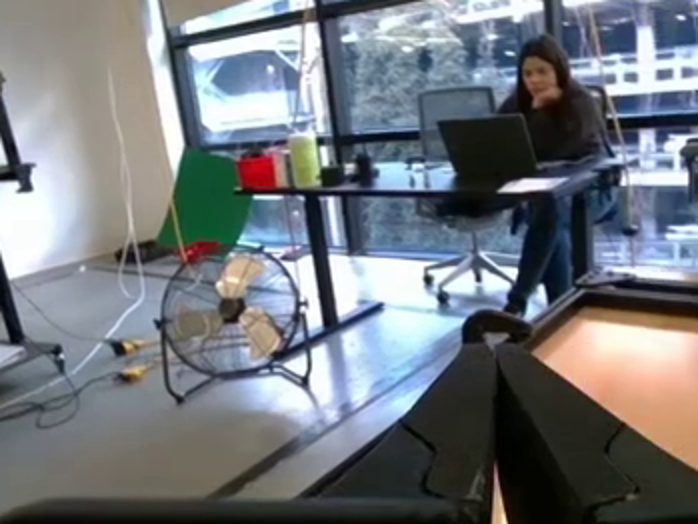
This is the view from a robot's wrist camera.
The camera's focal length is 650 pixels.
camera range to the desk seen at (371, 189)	2.37m.
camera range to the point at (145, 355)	3.12m.
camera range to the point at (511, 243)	3.35m.
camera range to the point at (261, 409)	2.44m.
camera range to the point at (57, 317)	3.91m.
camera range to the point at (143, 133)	4.83m.
